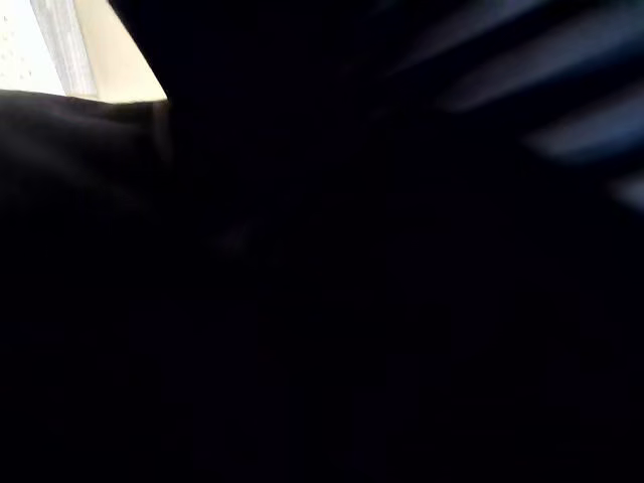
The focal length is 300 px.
Prompt: Depth to the spot at x=17, y=145, please. Measure in centimetres.
Response: It's roughly 8.6 cm from the lens.

Prompt: I'd like the distance from the camera to the spot at x=614, y=188. Measure in centimetres.
Response: About 5.3 cm.

Prompt: From the camera's viewpoint, is the spot at x=25, y=160 closer in than the spot at x=595, y=27?
Response: No.

Prompt: From the camera, how far is the spot at x=464, y=34? Measure in centimetres.
Response: Depth: 6.1 cm.

